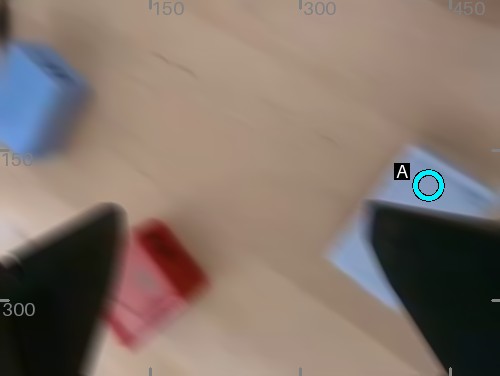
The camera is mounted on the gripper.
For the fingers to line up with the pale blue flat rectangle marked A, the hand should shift 3.1 inches right.
